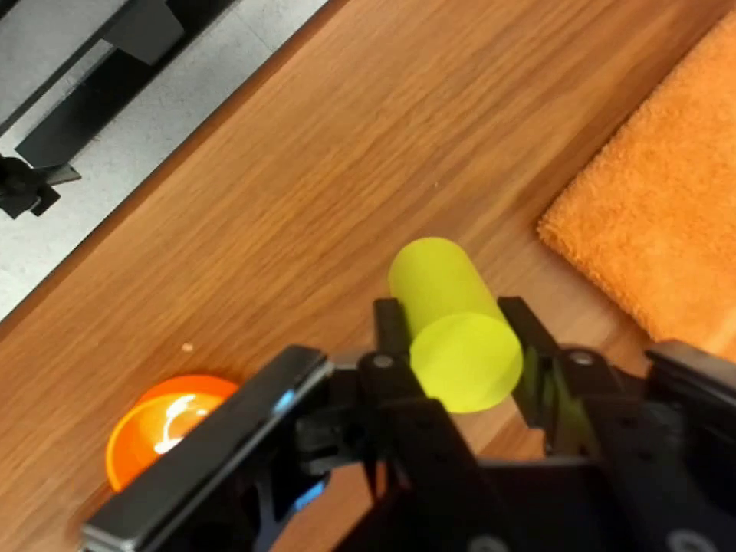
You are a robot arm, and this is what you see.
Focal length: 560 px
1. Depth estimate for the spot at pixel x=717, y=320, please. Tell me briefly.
It's roughly 12.9 in from the lens.
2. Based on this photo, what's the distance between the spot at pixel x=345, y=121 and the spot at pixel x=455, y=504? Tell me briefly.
About 9.7 in apart.
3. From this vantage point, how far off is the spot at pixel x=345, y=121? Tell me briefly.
Estimated at 11.6 in.
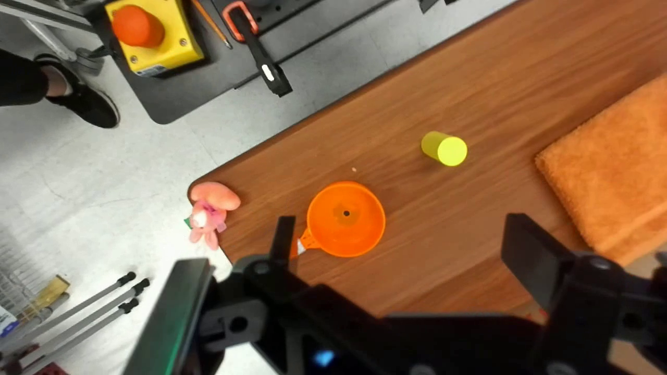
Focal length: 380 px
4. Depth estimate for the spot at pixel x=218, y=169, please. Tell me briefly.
It's roughly 18.0 in from the lens.
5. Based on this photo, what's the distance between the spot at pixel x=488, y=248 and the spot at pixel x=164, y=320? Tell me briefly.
About 17.9 in apart.
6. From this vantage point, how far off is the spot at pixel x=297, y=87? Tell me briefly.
Estimated at 48.4 in.
